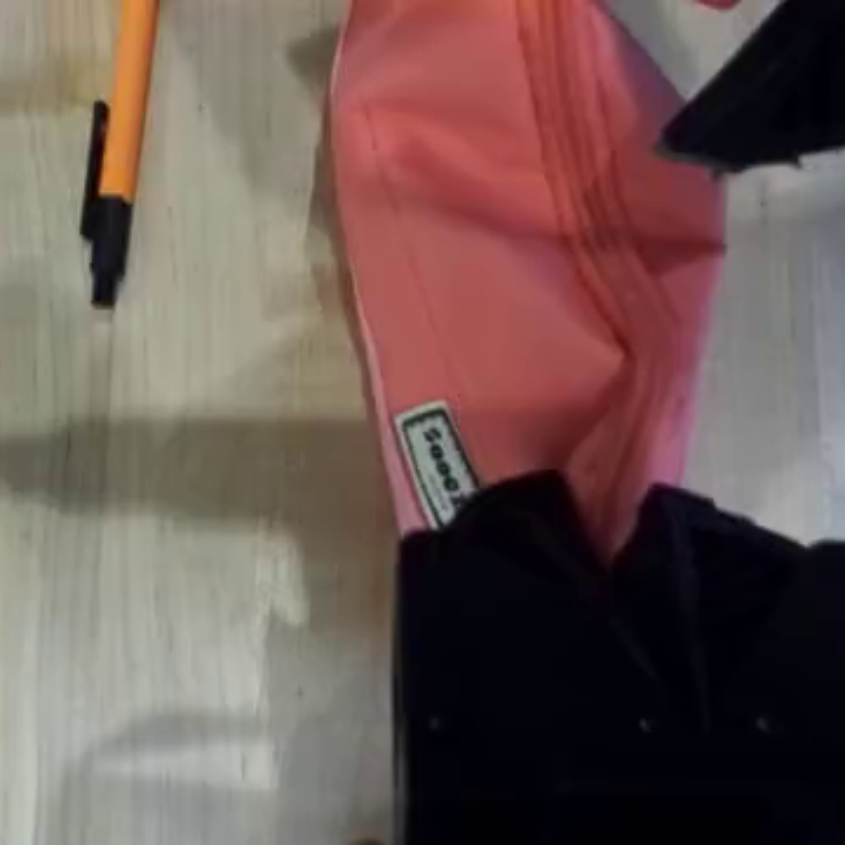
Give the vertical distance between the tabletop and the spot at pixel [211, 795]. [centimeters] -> 0.0 cm.
